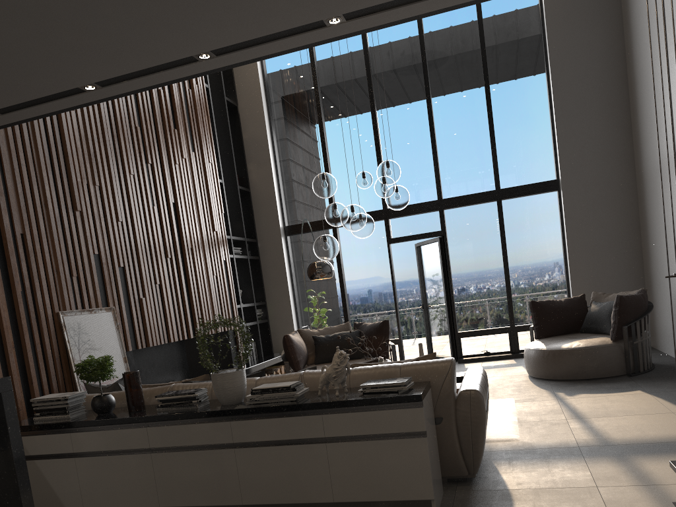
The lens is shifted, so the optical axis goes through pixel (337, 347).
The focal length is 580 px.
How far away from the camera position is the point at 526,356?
22.7 ft

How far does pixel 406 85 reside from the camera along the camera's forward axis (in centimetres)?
883

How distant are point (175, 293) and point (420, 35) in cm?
541

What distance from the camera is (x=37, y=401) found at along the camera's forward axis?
156 inches

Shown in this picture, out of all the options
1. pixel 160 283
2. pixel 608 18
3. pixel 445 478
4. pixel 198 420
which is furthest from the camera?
pixel 608 18

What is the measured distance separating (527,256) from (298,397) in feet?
20.6

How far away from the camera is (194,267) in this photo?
714 cm

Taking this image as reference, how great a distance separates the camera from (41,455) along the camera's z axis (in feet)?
12.6

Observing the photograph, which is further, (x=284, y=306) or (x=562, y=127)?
(x=284, y=306)

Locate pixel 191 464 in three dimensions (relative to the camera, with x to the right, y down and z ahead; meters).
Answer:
(-0.89, 0.71, 3.53)

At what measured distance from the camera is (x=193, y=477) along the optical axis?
3.54 metres

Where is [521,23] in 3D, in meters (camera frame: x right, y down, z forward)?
(2.63, -4.66, 8.30)

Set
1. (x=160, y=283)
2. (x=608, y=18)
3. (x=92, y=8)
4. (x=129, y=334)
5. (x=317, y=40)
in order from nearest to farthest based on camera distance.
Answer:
(x=92, y=8) < (x=317, y=40) < (x=129, y=334) < (x=160, y=283) < (x=608, y=18)

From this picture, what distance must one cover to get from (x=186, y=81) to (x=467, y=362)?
5539 millimetres

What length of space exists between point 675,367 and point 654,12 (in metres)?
3.91

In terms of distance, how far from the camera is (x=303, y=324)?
9748 millimetres

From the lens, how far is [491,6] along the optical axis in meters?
8.38

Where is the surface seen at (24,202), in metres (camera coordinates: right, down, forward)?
(-2.53, -1.17, 4.66)

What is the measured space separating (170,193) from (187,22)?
424 centimetres

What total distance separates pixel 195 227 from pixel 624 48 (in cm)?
620

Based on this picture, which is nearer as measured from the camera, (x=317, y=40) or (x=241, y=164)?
(x=317, y=40)

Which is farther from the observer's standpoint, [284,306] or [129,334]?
[284,306]

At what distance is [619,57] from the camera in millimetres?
7789
